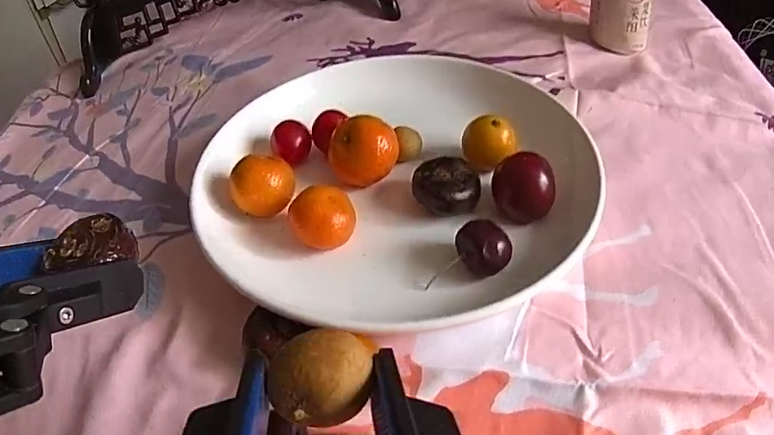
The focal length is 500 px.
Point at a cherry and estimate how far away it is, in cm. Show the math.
Position in the image: (483, 247)
Opposite edges: (467, 222), (500, 272)
Size in pixels = sqrt((500 - 467)^2 + (272 - 222)^2) = 60 px
True size ≈ 3.1 cm
Depth = focal length * true size / size in pixels = 500 * 3.1 / 60 = 25.8 cm
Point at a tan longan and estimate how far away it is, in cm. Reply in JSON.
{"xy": [323, 377], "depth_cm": 10.7}
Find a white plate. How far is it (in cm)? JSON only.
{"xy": [494, 302], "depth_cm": 21.4}
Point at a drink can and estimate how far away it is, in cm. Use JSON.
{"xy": [624, 5], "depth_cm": 37.3}
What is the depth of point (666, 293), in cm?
22.7
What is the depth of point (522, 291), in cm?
21.4
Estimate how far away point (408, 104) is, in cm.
37.1
